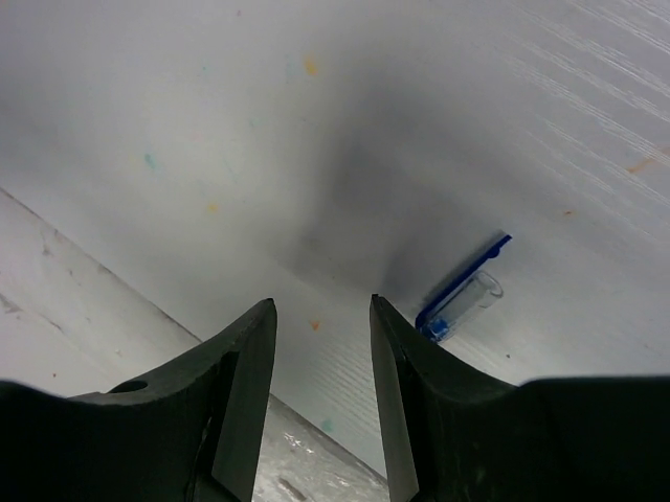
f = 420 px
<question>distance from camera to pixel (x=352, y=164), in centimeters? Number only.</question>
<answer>13.7</answer>
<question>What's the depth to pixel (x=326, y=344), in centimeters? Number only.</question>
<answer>17.3</answer>
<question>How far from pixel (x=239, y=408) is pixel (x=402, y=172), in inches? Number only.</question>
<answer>3.3</answer>
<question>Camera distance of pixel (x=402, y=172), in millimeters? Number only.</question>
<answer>131</answer>
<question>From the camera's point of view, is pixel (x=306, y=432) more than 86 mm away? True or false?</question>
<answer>true</answer>
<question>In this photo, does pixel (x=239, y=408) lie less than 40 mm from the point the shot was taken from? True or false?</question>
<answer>false</answer>
